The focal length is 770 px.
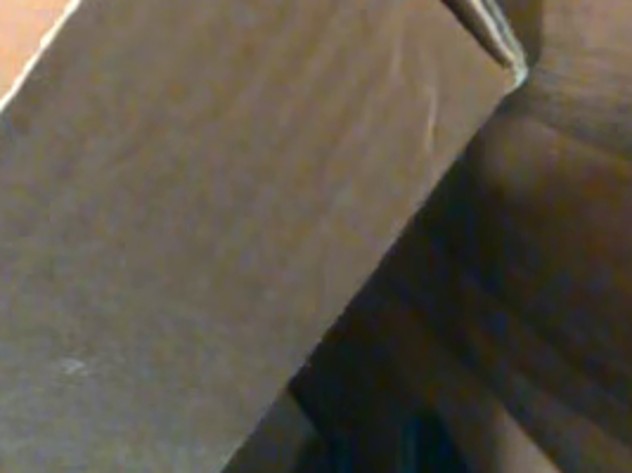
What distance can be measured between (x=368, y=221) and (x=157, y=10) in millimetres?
29

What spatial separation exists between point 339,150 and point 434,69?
1.2cm

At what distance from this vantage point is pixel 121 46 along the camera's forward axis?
0.06 meters

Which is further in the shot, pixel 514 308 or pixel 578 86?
pixel 514 308

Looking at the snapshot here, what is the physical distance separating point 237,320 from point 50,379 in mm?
19

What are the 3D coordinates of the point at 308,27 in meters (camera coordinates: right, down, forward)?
(-0.001, -0.018, 0.066)

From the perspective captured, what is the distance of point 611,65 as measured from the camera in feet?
0.21

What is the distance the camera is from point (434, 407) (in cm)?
11.8

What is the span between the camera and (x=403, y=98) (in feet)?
0.24

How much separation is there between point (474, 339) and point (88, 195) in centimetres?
5.5

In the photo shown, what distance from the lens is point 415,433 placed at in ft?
0.29

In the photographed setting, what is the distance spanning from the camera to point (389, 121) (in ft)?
0.24

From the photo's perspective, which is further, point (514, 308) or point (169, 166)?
point (514, 308)

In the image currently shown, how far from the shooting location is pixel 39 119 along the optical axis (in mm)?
64

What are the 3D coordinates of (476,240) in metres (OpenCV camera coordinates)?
(0.020, 0.000, 0.094)

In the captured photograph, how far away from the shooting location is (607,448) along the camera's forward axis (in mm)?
81

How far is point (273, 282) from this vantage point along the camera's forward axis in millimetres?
78

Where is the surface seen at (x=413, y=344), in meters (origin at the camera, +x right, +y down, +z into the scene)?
(0.015, 0.017, 0.120)

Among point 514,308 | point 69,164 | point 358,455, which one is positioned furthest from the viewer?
point 358,455

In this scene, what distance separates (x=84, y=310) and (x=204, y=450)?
0.073 feet

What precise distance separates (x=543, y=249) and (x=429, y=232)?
0.082ft

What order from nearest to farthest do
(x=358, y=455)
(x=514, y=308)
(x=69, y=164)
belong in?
(x=69, y=164) < (x=514, y=308) < (x=358, y=455)

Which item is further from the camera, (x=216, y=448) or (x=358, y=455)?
(x=358, y=455)
